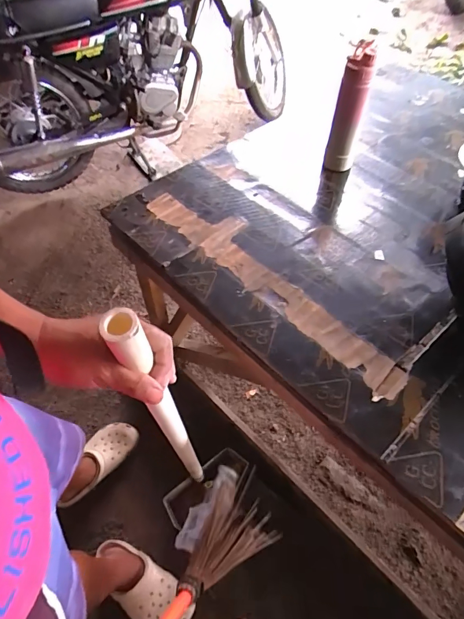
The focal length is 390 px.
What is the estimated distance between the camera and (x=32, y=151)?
1766mm

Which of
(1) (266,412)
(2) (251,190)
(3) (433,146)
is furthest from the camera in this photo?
(1) (266,412)

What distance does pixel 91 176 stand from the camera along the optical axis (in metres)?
2.381

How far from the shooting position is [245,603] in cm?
102.1

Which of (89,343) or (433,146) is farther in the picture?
(433,146)

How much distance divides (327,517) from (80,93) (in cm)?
202.2

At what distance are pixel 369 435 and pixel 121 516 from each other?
875 mm

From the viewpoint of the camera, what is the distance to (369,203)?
98.3 cm

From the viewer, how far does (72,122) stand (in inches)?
71.61

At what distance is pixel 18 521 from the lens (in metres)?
0.262

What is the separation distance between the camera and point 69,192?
7.342 ft

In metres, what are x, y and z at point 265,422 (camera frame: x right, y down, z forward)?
(0.121, 0.404, 1.405)

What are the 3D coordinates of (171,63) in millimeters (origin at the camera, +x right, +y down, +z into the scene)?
(-319, -1298, 2074)

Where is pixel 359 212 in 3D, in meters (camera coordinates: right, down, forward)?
(0.312, -0.237, 0.962)

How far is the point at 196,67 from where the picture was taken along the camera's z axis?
2.184 m

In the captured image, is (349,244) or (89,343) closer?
(89,343)

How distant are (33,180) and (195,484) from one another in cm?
173.6

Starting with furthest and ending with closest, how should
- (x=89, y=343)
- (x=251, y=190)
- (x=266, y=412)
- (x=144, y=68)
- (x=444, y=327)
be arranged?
(x=144, y=68) > (x=266, y=412) > (x=251, y=190) > (x=444, y=327) > (x=89, y=343)

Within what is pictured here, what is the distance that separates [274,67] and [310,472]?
2.368 m

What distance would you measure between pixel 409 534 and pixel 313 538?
365 millimetres

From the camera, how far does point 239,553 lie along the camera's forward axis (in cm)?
84.4

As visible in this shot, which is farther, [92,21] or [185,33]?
[185,33]

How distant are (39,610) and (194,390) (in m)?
0.744
